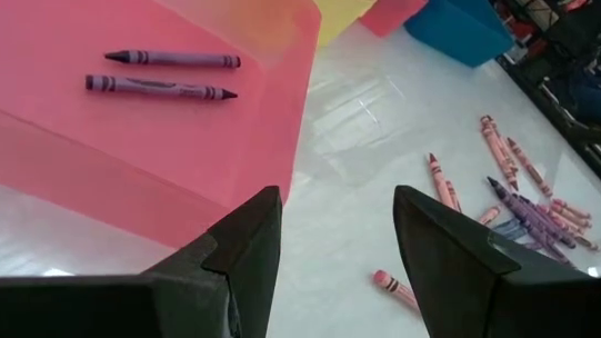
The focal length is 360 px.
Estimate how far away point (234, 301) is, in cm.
6.2
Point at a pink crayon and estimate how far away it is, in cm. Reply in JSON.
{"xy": [383, 280], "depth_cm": 24.3}
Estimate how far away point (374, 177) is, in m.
0.302
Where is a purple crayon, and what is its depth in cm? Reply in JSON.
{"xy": [99, 82], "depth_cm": 20.5}
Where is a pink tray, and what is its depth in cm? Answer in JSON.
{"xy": [151, 161], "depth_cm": 20.5}
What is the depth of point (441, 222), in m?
0.078
